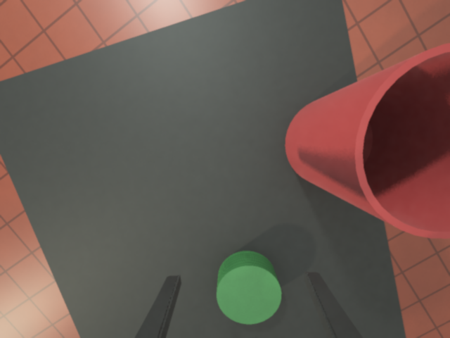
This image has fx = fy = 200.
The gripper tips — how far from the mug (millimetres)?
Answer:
Roughly 147 millimeters.
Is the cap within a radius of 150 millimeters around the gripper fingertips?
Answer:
Yes.
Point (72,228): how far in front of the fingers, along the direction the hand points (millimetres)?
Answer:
Roughly 78 millimeters.
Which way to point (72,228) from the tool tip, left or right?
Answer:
Left.
